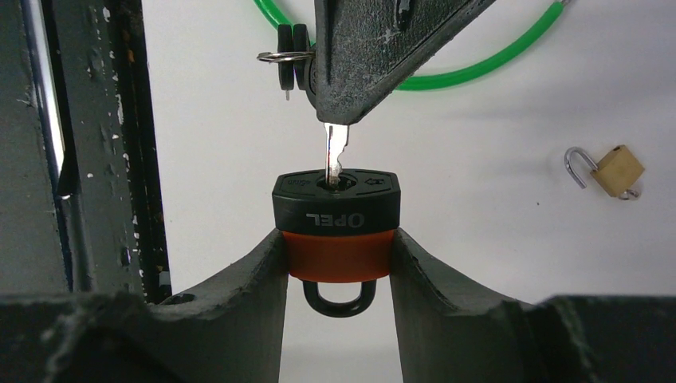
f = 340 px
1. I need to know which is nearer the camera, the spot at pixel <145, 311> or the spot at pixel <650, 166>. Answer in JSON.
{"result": "spot at pixel <145, 311>"}
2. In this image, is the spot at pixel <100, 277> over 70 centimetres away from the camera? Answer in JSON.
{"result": false}
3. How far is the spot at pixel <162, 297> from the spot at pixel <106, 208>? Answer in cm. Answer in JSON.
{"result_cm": 9.1}
